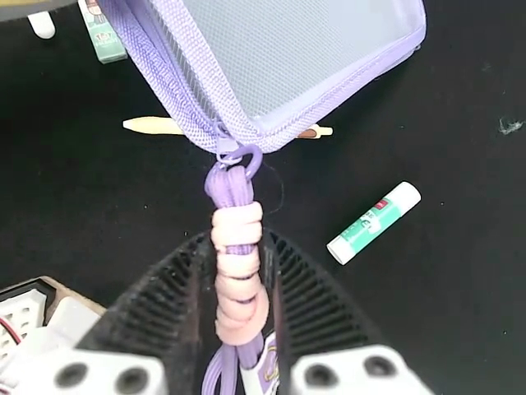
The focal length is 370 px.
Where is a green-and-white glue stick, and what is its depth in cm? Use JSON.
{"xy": [374, 222], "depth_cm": 29.9}
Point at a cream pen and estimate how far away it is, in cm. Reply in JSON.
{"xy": [148, 125], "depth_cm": 24.7}
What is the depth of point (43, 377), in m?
0.073
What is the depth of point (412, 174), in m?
0.315
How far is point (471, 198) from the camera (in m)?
0.335
